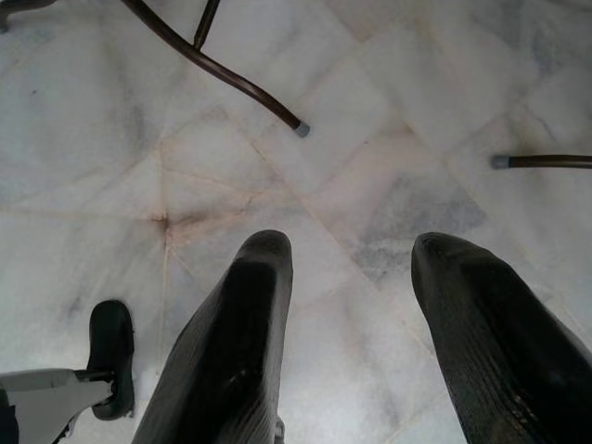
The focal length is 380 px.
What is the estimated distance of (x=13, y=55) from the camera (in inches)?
28.01

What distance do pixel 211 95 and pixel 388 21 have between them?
38.4 centimetres

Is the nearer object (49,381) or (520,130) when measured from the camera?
(49,381)

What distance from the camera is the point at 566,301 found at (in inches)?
27.66

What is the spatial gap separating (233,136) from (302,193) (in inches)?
6.79

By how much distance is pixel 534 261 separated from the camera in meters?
0.708

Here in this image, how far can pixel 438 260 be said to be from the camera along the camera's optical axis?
0.083 meters

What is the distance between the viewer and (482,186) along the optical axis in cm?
71.6

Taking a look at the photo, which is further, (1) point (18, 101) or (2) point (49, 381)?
(1) point (18, 101)

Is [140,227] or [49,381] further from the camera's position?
[140,227]

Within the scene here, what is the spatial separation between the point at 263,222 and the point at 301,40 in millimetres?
364

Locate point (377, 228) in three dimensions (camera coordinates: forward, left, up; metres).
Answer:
(0.701, -0.152, -0.013)

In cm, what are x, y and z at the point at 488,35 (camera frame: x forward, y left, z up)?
(78.7, -41.2, 39.9)

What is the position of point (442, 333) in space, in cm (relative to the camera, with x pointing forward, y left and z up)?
(8.4, -3.3, -2.5)

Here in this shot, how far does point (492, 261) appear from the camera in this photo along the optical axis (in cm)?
7.3

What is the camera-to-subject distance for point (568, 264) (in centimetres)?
70.9

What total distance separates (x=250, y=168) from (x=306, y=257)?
0.650 ft

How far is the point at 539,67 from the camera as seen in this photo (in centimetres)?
79.0

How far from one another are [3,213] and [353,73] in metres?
0.712

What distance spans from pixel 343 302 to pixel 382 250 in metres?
0.121

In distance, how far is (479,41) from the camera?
77.8 centimetres
